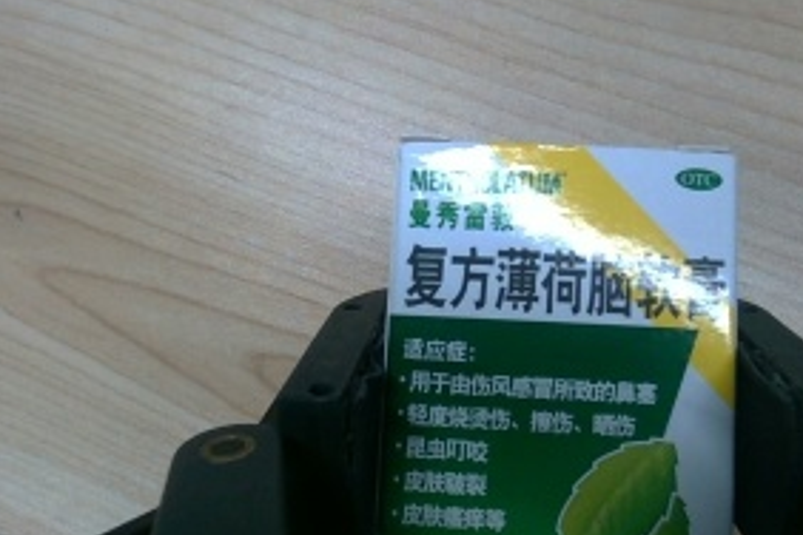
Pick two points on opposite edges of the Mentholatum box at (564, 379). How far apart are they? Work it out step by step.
Physical span ~ 4.5 cm
Opposite edges: (388, 370), (732, 388)
Span in the image = sqrt((732 - 388)**2 + (388 - 370)**2) = 344 px
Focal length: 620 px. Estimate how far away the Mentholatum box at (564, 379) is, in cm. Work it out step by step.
Depth = focal length * physical span / span in the image = 620 * 4.5 / 344 = 8.1 cm
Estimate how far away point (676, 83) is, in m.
0.130
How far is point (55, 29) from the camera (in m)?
0.136
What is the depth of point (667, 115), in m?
0.130
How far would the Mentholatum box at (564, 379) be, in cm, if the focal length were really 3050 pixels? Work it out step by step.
Depth = focal length * physical span / span in the image = 3050 * 4.5 / 344 = 39.9 cm
